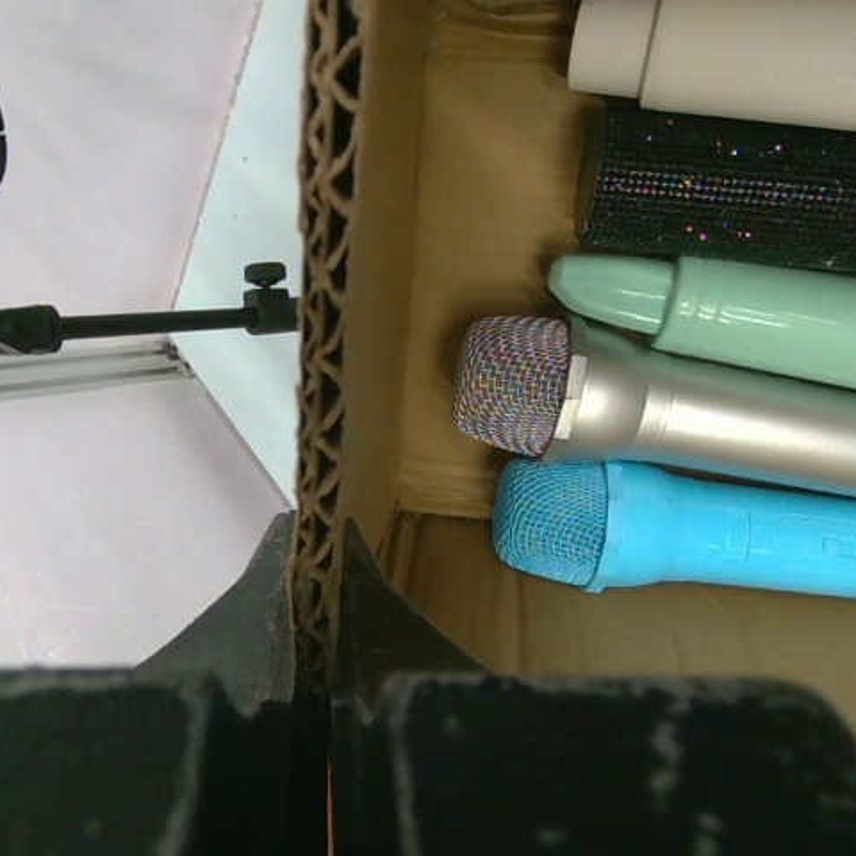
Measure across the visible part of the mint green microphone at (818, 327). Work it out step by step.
Real size ~ 2.6 cm
Edges: (809, 379), (829, 274)
Size in pixels = sqrt((829 - 809)**2 + (379 - 274)**2) = 107 px
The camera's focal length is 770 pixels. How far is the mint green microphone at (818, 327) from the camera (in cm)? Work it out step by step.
Depth = focal length * real size / size in pixels = 770 * 2.6 / 107 = 18.7 cm
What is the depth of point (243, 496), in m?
0.756
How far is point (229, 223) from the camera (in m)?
0.695
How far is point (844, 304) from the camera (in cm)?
18.6
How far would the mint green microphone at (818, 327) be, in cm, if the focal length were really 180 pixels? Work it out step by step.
Depth = focal length * real size / size in pixels = 180 * 2.6 / 107 = 4.4 cm
